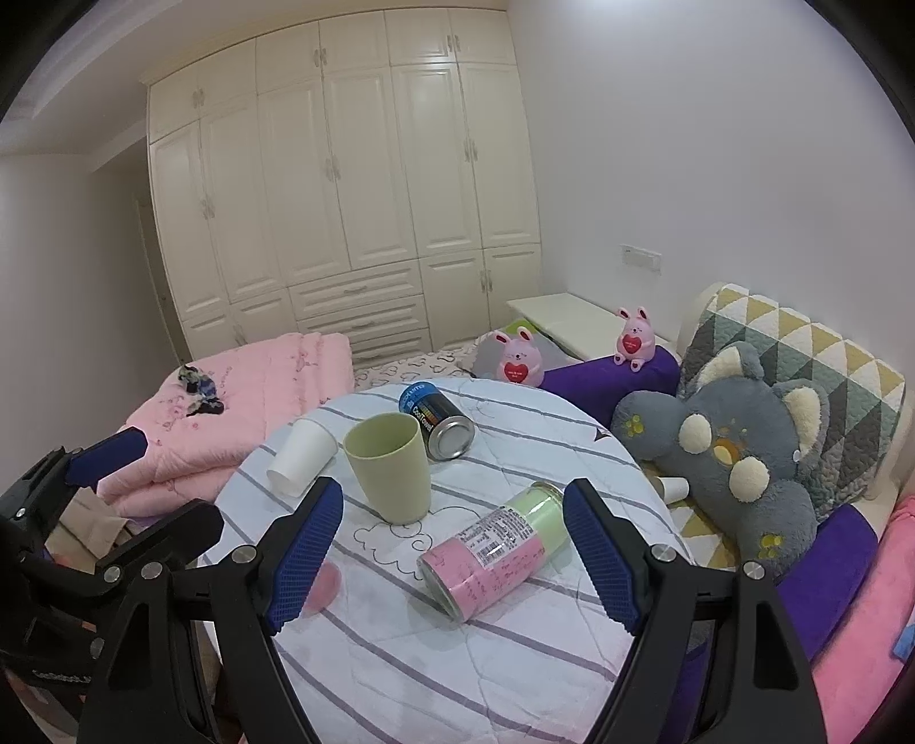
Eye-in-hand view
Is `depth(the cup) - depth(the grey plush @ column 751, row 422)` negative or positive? Negative
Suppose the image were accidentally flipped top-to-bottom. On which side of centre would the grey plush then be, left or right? Right
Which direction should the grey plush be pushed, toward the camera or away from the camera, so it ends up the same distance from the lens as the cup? Toward the camera
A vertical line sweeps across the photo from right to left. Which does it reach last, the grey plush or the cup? The cup
